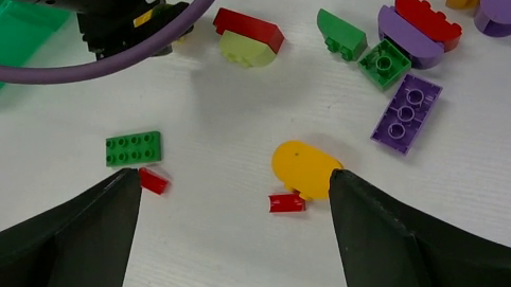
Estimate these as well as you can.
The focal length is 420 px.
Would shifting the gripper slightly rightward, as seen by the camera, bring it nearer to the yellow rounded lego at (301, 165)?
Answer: Yes
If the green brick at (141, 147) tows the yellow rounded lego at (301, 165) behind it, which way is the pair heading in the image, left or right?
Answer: Left
